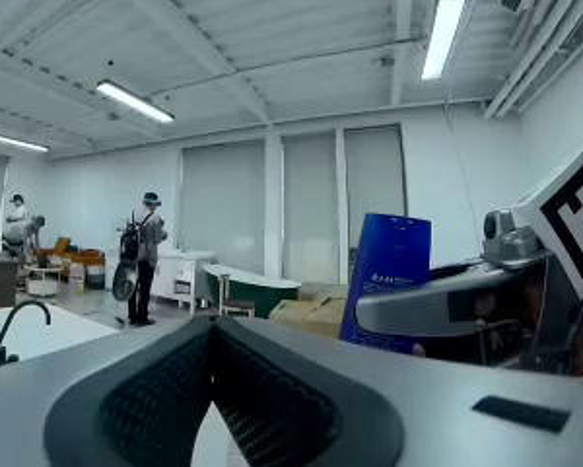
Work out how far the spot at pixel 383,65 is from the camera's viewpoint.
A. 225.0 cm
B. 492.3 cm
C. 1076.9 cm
A
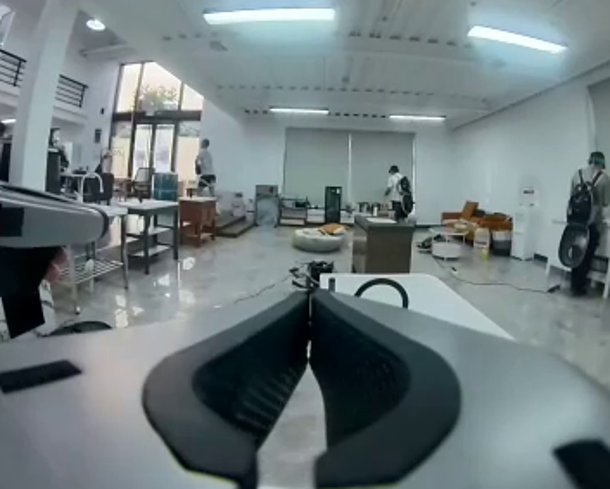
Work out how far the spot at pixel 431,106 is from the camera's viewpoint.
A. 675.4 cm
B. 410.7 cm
B
